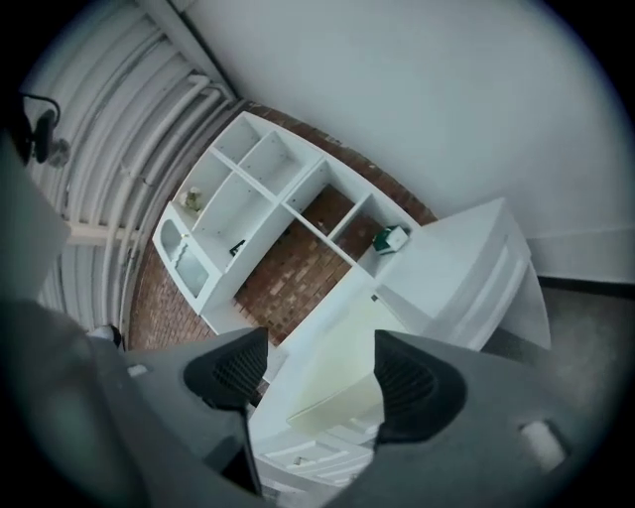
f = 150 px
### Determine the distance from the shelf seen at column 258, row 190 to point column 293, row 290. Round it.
60cm

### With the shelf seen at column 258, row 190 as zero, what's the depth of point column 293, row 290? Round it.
28cm

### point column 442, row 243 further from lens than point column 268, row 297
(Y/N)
N

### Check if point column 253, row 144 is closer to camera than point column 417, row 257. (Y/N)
N

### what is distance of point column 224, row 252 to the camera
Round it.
80cm

